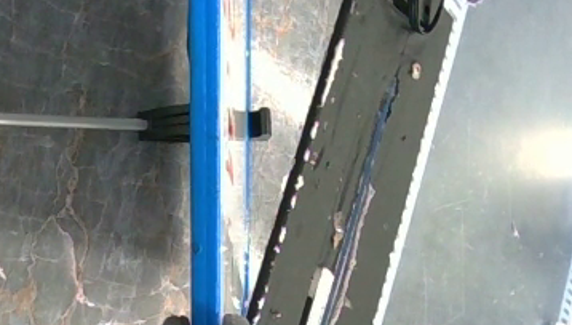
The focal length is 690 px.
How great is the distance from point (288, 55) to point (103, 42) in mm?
127

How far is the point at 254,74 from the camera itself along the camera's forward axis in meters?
0.379

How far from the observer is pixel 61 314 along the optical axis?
28.5 centimetres

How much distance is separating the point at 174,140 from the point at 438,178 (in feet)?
0.877

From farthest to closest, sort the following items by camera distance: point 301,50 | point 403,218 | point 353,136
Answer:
point 403,218
point 353,136
point 301,50

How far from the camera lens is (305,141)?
0.414 m

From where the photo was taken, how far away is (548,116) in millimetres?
701

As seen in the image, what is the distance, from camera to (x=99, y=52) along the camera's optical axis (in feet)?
0.987

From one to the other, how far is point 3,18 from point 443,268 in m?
0.388

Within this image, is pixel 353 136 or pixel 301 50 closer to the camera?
pixel 301 50

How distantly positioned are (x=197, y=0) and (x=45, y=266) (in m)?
0.188

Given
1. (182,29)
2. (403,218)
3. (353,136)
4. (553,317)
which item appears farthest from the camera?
(553,317)

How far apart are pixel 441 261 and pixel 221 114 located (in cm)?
43.8

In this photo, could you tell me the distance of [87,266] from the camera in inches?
11.60

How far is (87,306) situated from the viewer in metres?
0.294

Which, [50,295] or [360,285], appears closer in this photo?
[50,295]

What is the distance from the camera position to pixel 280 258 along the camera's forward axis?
397 mm

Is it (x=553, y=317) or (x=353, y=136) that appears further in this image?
(x=553, y=317)

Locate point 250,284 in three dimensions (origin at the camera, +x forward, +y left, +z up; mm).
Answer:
(379, 21, -67)

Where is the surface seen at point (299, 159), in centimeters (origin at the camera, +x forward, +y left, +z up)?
(41.0, -0.7, 0.1)

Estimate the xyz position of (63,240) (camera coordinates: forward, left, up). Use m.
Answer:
(0.285, 0.095, -0.033)

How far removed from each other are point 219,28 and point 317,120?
0.294m

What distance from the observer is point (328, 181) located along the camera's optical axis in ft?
1.413
